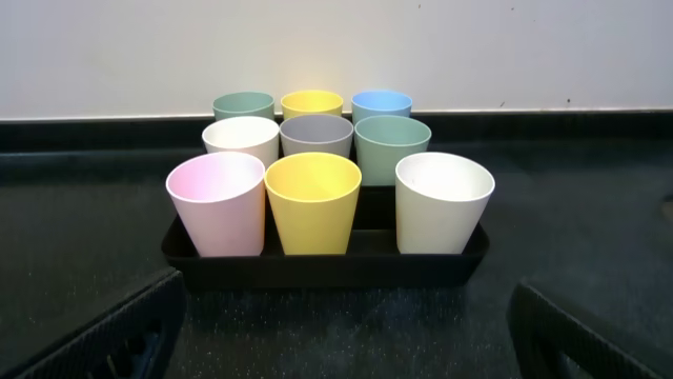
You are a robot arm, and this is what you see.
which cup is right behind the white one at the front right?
the green one
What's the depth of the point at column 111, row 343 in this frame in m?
0.068 metres
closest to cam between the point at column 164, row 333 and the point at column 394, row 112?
the point at column 164, row 333
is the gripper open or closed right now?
it's open, with its fingers wide apart.
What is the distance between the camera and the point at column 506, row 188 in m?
0.412 metres
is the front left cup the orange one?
no, the front left cup is pink
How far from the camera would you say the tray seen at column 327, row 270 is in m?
0.265 metres
